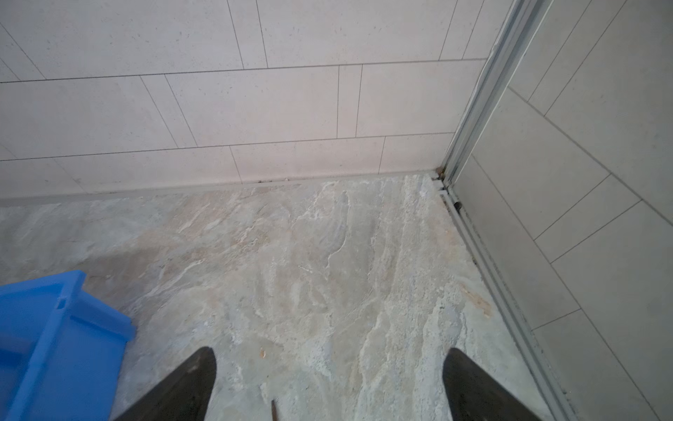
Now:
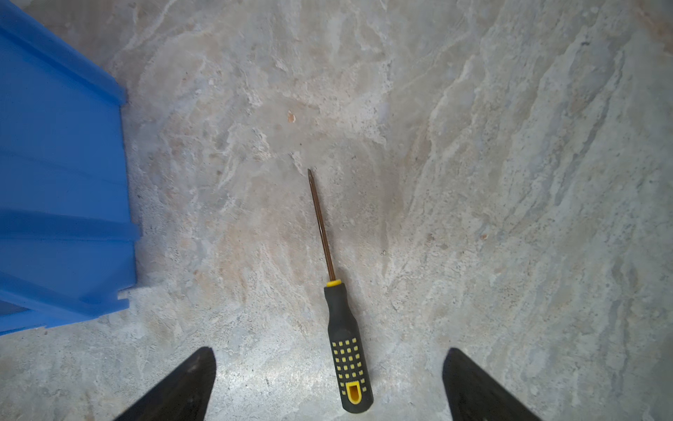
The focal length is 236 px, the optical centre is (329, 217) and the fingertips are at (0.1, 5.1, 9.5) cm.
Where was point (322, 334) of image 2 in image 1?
out of view
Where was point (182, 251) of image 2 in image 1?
out of view
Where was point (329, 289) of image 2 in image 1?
out of view
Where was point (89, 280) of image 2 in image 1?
out of view
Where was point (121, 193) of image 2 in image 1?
out of view
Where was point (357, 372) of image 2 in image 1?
out of view
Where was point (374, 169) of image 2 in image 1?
[323, 399]
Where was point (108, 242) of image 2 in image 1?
out of view
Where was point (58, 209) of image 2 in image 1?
out of view
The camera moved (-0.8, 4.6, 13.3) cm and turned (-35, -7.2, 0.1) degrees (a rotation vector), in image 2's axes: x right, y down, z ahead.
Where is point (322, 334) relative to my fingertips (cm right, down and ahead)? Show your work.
Match in image 1: out of view, so can't triangulate
Depth by eye: about 21.0 cm
Right of the camera: about -0.6 cm
Down from the camera: about 9.7 cm
Offset = (right, down, depth) - fingertips = (-0.6, 9.7, 21.0) - (0.1, 5.1, 9.5) = (-0.7, 4.6, 11.5) cm
Would closing now pinch that exact spot? no
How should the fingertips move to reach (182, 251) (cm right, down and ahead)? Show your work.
Match in image 1: out of view, so can't triangulate
Depth by eye: about 23.1 cm
Right of the camera: about -14.4 cm
Down from the camera: about 3.1 cm
Offset = (right, down, depth) - fingertips = (-14.4, 3.1, 23.1) - (0.1, 5.1, 9.5) = (-14.5, -2.0, 13.6) cm
Would closing now pinch that exact spot? no
